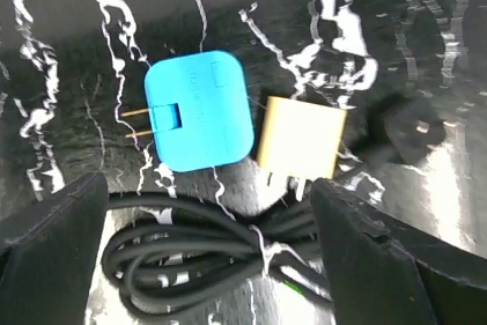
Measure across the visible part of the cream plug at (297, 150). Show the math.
True span ~ 4.3 cm
Edge pixels: (292, 178), (308, 102)
Apparent span = sqrt((308 - 292)**2 + (178 - 102)**2) = 78 px
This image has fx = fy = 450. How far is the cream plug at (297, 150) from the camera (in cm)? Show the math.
Distance from the camera = focal length * true span / apparent span = 450 * 4.3 / 78 = 24.8 cm
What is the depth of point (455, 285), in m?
0.07
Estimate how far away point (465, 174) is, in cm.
28.7
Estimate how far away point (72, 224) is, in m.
0.11
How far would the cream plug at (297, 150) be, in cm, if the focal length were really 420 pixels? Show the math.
Distance from the camera = focal length * true span / apparent span = 420 * 4.3 / 78 = 23.2 cm
